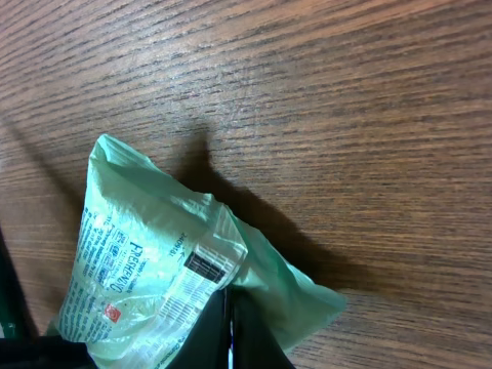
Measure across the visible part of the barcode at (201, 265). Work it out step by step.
Physical span ≈ 1.0 cm
Opposite edges: (188, 258), (221, 278)
Span in pixels = √((221 - 188)² + (278 - 258)²) = 39 px
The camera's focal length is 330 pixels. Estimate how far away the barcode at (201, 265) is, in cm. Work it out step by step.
Distance from the camera = focal length × physical span / span in pixels = 330 × 1.0 / 39 = 8.5 cm
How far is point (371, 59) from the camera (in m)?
0.08
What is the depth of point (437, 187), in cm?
7.8
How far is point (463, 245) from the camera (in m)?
0.08
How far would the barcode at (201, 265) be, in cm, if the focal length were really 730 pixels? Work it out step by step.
Distance from the camera = focal length × physical span / span in pixels = 730 × 1.0 / 39 = 18.7 cm
